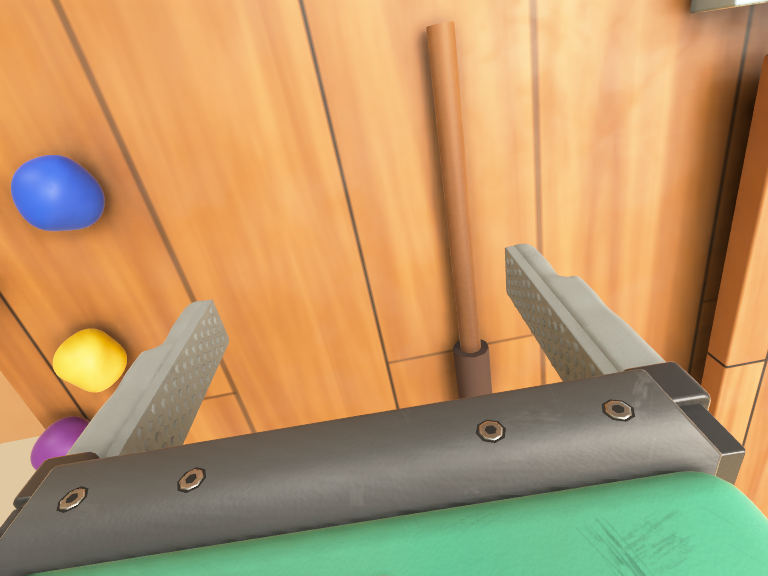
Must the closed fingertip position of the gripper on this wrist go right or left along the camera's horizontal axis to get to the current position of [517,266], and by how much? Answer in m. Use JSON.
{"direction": "right", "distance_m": 0.054}

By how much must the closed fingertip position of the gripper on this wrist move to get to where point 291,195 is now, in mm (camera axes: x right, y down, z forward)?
(-54, -65, 123)

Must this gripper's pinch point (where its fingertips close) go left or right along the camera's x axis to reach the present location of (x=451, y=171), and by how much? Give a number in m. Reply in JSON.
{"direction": "right", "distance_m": 0.051}

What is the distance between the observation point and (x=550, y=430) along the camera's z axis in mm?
68

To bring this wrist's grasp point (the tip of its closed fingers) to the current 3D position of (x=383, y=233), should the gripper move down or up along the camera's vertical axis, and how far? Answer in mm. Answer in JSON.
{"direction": "up", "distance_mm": 42}

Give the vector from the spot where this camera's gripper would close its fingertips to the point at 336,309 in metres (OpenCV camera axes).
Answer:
(-0.028, 0.014, 0.164)

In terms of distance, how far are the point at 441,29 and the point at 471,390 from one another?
249 mm

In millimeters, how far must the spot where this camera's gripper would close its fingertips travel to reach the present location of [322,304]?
167

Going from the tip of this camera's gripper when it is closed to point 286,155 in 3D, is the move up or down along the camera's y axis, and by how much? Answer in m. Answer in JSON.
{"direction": "up", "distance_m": 0.088}

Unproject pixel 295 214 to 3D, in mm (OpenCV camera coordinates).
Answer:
(-61, -51, 293)

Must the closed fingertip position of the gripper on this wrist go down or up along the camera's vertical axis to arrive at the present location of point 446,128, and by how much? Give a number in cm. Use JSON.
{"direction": "up", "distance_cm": 9.9}

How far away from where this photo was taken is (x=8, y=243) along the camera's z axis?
0.29 meters

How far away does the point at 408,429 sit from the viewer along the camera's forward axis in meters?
0.07

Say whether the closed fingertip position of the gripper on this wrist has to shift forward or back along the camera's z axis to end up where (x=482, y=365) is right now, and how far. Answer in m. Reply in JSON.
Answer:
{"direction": "forward", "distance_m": 0.164}

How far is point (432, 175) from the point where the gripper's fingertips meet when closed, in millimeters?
151

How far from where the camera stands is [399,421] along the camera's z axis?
0.07m

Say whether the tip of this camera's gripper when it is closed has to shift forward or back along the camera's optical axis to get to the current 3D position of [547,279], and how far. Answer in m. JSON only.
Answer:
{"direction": "back", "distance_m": 0.034}

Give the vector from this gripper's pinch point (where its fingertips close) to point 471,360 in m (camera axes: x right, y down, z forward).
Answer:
(0.075, 0.052, 0.160)
